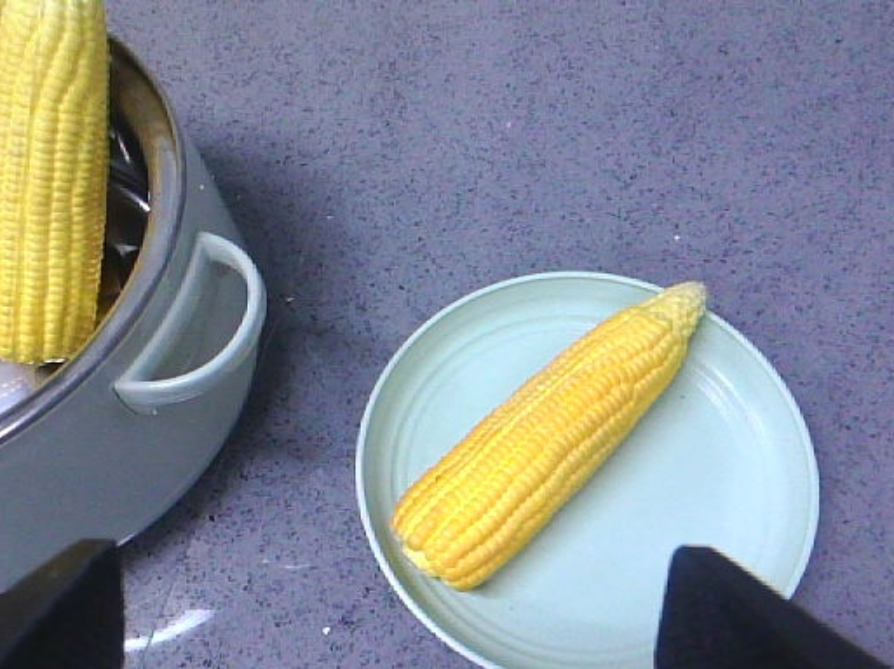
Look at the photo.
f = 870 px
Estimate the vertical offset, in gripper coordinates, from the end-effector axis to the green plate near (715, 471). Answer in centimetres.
Down 10.1 cm.
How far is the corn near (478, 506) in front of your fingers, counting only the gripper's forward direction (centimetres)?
20.9 cm.
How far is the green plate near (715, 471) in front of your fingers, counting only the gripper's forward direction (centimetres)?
24.7 cm.
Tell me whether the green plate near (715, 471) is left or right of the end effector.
Right.
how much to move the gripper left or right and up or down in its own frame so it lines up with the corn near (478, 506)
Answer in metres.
Right 0.034 m and down 0.098 m.
